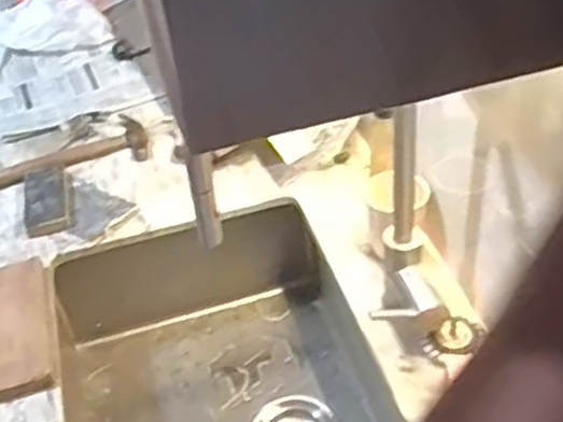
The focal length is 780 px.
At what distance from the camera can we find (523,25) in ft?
0.86

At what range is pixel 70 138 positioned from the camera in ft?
4.40

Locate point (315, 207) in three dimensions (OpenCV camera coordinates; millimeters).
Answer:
(52, -6, 1182)

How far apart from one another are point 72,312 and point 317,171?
45.5 cm

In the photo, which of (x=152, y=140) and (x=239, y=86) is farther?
(x=152, y=140)

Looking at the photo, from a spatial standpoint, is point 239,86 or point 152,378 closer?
point 239,86

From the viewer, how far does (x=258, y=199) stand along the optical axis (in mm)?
1200

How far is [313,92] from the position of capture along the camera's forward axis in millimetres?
257

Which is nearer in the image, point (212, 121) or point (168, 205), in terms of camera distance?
point (212, 121)

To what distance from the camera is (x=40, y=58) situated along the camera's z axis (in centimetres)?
151.9

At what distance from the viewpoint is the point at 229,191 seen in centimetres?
123.5

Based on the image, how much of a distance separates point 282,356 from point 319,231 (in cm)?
22.0

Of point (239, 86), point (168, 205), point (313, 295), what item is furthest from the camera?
point (313, 295)

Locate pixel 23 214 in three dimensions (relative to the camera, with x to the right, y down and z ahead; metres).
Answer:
(-0.396, 0.005, 1.194)

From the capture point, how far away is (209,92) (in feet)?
0.82

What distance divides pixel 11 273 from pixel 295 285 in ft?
1.56

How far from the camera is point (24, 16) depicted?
59.21 inches

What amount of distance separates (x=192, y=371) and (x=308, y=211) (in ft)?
1.03

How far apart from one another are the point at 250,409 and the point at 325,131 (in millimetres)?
430

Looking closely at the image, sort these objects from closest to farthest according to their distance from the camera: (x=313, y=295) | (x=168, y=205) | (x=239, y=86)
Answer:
(x=239, y=86)
(x=168, y=205)
(x=313, y=295)

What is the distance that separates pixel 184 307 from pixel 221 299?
0.204 ft

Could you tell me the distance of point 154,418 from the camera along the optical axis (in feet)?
3.93

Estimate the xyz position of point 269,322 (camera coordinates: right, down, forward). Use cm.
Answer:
(-2.0, 18.3, 129.5)
